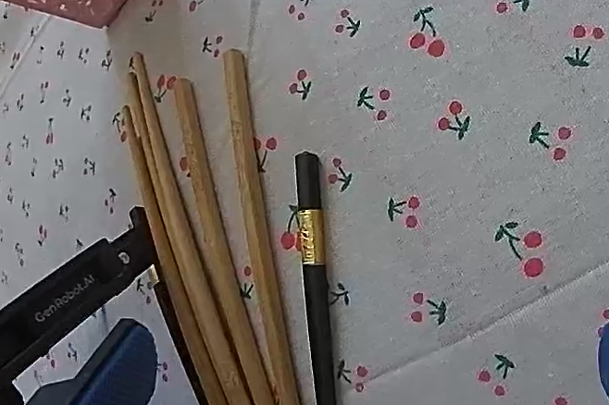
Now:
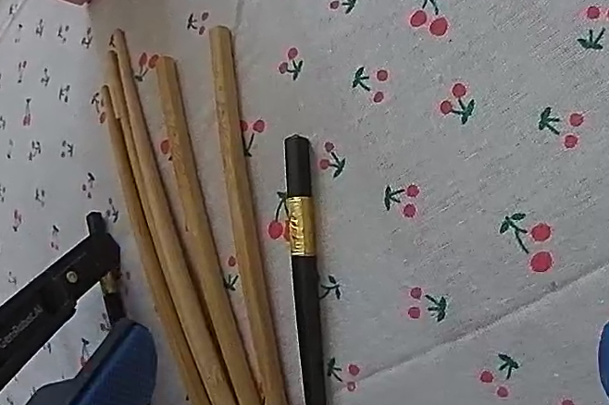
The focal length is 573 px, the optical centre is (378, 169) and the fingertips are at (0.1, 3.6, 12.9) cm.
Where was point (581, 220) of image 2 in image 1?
[572, 228]
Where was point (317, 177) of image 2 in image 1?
[326, 191]
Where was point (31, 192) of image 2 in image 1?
[55, 208]
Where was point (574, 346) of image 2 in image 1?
[572, 347]
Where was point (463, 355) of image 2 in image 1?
[465, 356]
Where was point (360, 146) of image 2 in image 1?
[365, 161]
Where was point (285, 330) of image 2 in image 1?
[297, 335]
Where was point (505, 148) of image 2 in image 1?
[500, 161]
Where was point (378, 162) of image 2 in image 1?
[382, 176]
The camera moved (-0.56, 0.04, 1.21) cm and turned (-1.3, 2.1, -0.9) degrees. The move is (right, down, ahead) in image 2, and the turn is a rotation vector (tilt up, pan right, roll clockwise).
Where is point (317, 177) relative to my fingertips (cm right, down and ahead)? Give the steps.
Match in image 1: (326, 191)
Lens distortion: small
Without the rotation = (326, 191) rotated by (1.3, -2.1, 0.9) degrees = (305, 177)
Disparity in x = 305 - 317 = -12 px
Pixels from centre = 305 - 378 = -73 px
Depth = (focal length * move right - pixels from centre * move ahead) / disparity = (573 * (-0.56) - (-73) * 1.21) / (-12) = (-320.88 - (-88.33)) / (-12) = -232.55 / (-12) = 19.4 cm
Right of the camera = (x - centre x) * depth / focal length = (317 - 378) * 19.4 / 573 = -2.1 cm
Down from the camera = (y - centre y) * depth / focal length = (177 - 169) * 19.4 / 573 = 0.3 cm
Offset = (right, down, depth) - fingertips = (-2.1, 0.3, 19.4) - (0.1, 3.6, 12.9) = (-2.2, -3.3, 6.5) cm
Between the fingers? no
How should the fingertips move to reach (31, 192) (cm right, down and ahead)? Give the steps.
Match in image 1: (55, 208)
Lens distortion: too large to triangulate
Estimated depth ~ 29.3 cm
Right of the camera ~ -20.6 cm
Down from the camera ~ 1.4 cm
Offset = (right, down, depth) - fingertips = (-20.6, 1.4, 29.3) - (0.1, 3.6, 12.9) = (-20.7, -2.2, 16.4) cm
Between the fingers? no
